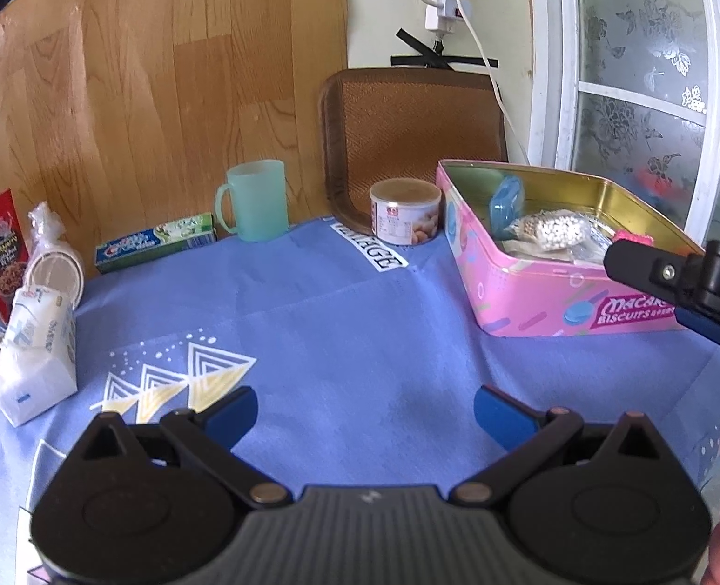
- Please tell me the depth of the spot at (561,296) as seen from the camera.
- about 23.2 centimeters
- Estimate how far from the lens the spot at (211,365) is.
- about 24.9 centimeters
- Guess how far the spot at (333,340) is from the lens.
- about 26.7 centimeters
